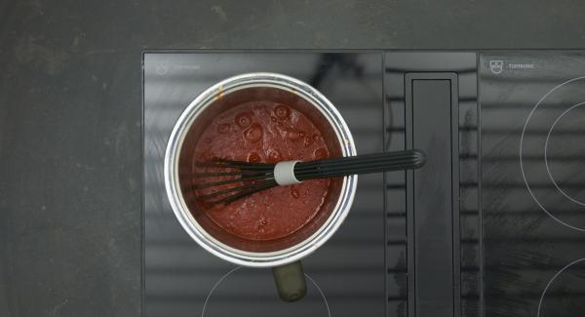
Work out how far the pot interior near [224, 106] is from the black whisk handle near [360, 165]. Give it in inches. They're about 8.1in apart.
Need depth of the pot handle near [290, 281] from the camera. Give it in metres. About 0.903m from the camera.
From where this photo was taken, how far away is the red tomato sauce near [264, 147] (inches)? It's 38.5in away.
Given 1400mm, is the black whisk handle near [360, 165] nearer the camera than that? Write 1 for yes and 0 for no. 1
